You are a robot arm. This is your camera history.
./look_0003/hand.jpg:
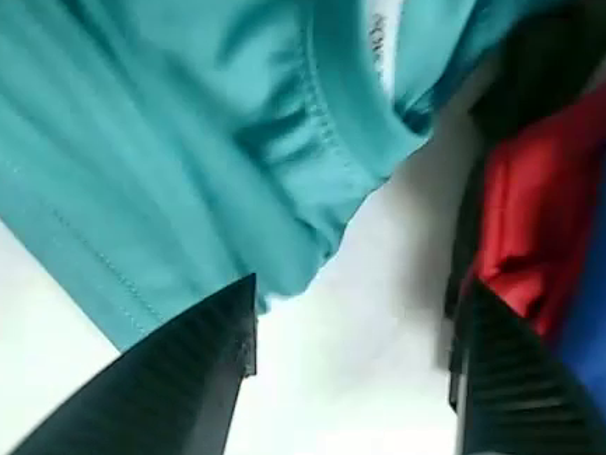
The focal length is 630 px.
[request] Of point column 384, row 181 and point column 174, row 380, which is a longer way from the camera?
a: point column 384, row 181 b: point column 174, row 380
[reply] a
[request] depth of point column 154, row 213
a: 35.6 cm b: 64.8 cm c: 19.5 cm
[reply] c
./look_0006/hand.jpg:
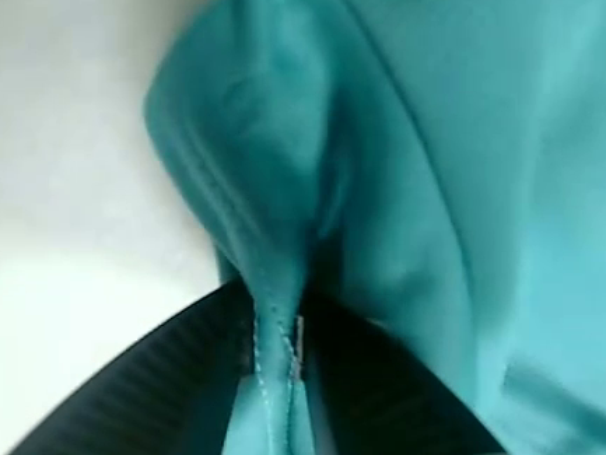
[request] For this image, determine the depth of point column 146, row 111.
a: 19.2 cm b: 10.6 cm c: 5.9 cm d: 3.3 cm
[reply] b
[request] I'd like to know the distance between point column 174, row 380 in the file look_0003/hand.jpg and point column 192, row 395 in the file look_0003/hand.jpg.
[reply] 0.5 cm
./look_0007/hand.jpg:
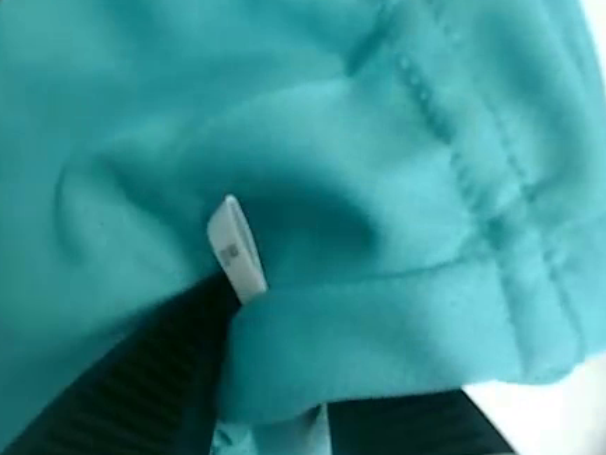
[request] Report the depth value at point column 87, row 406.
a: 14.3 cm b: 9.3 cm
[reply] b
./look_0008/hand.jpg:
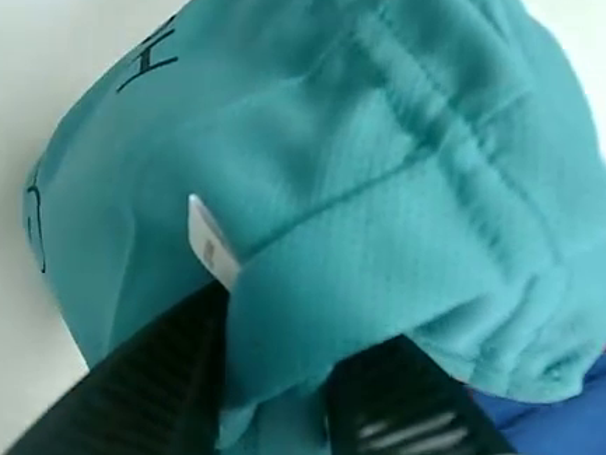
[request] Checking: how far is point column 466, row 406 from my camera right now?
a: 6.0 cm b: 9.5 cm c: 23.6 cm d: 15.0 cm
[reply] b
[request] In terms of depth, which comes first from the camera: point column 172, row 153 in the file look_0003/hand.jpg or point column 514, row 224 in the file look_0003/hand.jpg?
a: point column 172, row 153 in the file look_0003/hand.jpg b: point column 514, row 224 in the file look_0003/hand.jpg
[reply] b
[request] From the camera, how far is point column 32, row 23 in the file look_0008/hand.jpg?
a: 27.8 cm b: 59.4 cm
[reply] a
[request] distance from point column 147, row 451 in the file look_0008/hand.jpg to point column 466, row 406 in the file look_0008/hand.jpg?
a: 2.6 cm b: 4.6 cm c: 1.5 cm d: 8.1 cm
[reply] b
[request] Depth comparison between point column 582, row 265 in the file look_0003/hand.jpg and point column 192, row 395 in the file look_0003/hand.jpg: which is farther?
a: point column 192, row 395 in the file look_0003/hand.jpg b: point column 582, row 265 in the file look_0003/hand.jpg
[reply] b
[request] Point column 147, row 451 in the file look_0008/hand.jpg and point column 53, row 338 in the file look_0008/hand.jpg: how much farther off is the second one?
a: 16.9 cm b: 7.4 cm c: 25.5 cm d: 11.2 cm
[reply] a
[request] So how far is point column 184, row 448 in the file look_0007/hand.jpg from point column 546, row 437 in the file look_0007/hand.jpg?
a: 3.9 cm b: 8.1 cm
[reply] b
